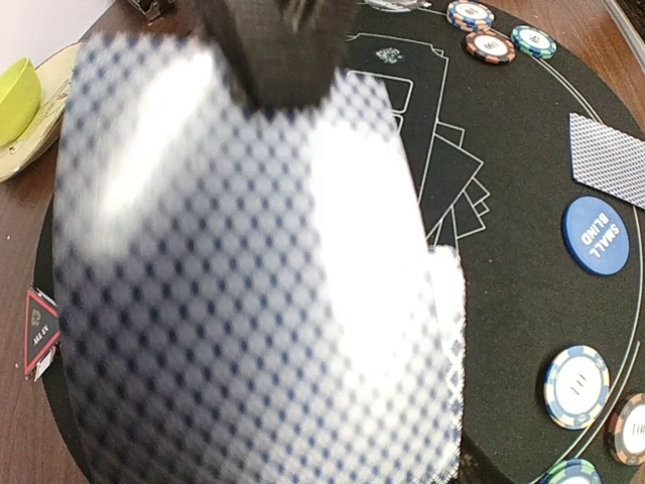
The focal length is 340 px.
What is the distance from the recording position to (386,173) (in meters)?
0.060

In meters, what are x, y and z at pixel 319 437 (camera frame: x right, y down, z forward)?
(-0.002, 0.030, 0.050)

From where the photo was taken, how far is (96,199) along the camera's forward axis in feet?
0.127

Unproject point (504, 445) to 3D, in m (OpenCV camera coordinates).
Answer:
(0.081, 0.091, 0.128)

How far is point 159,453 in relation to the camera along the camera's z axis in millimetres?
39

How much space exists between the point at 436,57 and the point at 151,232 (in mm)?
245

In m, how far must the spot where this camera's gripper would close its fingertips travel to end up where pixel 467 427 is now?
0.079

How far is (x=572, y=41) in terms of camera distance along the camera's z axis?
0.221 metres

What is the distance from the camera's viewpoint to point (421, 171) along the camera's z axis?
182mm

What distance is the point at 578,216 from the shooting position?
15.9 centimetres

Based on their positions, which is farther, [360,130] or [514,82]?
[514,82]

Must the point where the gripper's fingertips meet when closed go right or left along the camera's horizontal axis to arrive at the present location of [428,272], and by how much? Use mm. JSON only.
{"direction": "right", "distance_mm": 17}

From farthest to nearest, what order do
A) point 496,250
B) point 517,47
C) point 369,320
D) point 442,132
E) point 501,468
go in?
point 517,47 → point 442,132 → point 496,250 → point 501,468 → point 369,320

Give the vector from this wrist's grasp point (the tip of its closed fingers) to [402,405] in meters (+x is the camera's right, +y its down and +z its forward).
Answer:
(0.012, -0.026, -0.038)

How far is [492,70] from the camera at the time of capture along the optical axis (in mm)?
207

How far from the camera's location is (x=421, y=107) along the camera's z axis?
0.652 feet

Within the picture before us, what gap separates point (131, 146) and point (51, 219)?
0.843 feet

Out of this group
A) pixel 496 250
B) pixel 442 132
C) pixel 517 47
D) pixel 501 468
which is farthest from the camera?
pixel 517 47

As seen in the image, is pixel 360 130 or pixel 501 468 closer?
pixel 360 130

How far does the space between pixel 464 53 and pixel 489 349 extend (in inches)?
8.29

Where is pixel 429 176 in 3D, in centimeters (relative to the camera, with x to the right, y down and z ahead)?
(5.5, -4.2, 18.0)

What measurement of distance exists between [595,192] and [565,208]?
0.030 m

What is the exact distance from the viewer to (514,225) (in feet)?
0.541

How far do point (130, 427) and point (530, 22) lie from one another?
14.93 inches

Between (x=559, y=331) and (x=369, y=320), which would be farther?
(x=559, y=331)

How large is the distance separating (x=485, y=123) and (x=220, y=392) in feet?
0.690

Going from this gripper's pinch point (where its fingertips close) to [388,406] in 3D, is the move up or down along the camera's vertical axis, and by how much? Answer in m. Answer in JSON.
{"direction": "up", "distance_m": 0.026}
